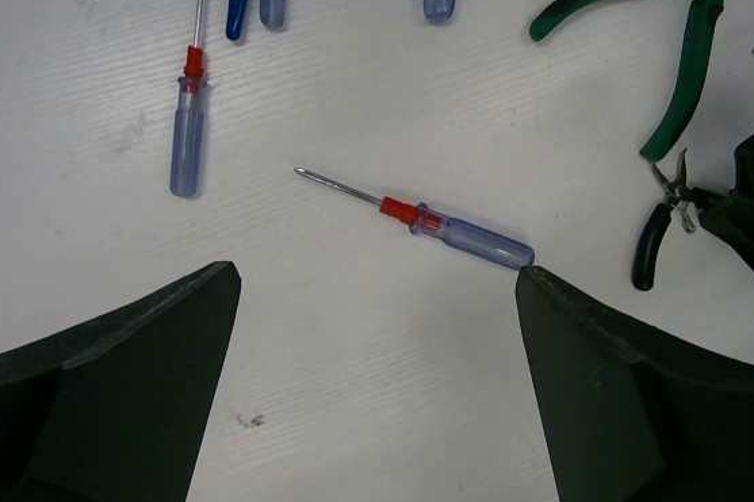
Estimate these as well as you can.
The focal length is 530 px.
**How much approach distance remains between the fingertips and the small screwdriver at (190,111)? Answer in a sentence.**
Moving straight along its axis, the tool tip reaches the level of the small screwdriver at (190,111) after 15.5 centimetres.

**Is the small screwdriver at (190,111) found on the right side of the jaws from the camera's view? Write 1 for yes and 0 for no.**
0

